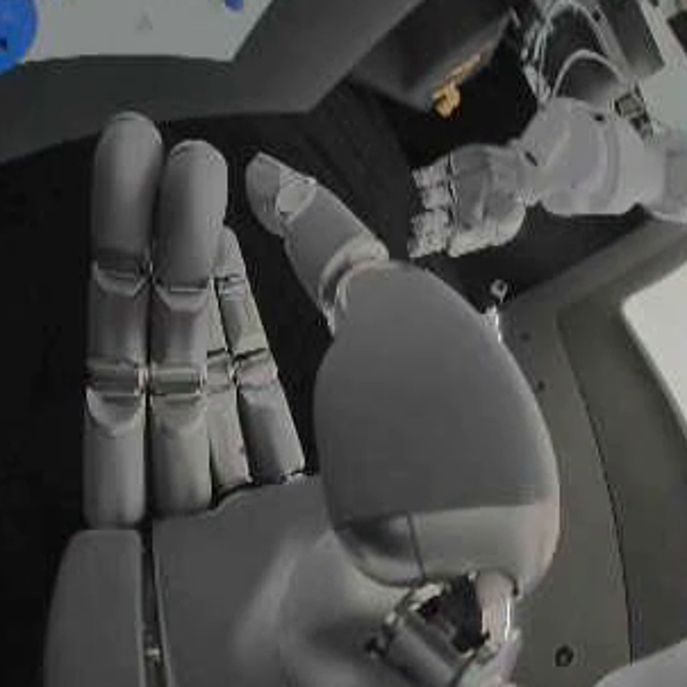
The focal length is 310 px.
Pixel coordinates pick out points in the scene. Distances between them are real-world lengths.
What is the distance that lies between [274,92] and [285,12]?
0.195 metres

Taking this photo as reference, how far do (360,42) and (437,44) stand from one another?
848 millimetres

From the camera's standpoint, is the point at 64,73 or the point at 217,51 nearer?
the point at 64,73

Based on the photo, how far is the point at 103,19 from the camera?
13.5 centimetres

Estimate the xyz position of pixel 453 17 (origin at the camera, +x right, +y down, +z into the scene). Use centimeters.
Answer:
(50.2, -106.6, 95.2)

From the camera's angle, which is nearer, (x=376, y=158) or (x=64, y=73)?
(x=64, y=73)

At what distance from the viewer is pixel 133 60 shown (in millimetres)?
199

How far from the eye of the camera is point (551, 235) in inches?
95.78

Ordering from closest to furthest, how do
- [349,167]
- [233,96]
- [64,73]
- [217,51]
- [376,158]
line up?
1. [64,73]
2. [217,51]
3. [233,96]
4. [349,167]
5. [376,158]

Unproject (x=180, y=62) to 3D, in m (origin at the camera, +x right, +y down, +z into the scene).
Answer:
(-0.179, -0.253, 0.254)

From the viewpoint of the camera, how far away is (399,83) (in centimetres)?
117.1

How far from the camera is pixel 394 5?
450mm

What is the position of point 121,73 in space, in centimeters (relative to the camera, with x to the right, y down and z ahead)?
(-21.6, -21.1, 20.2)

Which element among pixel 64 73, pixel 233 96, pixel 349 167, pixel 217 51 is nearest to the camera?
pixel 64 73

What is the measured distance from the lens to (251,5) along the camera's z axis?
9.71 inches

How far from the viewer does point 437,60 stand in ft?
3.580

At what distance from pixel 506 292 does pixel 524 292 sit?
18.2 centimetres

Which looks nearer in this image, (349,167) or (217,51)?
(217,51)

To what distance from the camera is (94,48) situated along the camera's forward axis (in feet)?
0.493

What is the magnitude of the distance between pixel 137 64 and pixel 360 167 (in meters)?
1.669

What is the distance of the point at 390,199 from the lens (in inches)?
78.36

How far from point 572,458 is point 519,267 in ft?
5.580

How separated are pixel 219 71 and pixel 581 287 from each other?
9.388 ft
